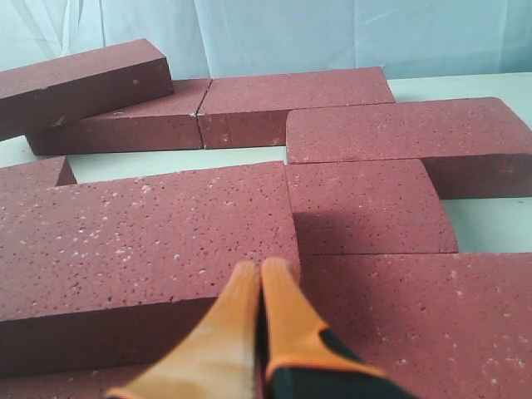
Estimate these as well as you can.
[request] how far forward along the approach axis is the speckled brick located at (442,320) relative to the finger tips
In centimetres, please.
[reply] about 9.6cm
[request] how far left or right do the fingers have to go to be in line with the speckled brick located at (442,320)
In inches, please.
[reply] right by 4.2in
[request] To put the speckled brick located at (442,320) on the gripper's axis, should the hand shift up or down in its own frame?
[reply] down
